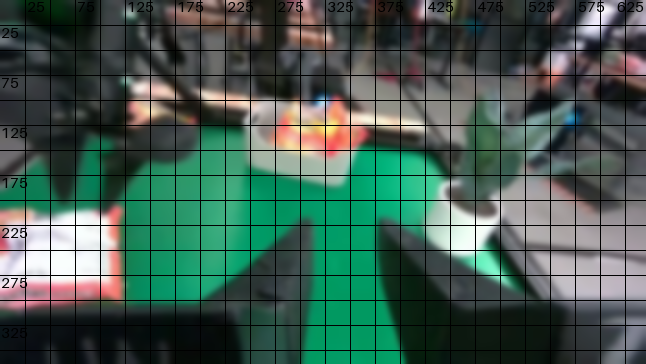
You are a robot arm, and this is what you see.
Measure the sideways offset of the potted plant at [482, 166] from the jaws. 19.5 centimeters to the right
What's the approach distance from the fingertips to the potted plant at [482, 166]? Approximately 31.0 centimeters
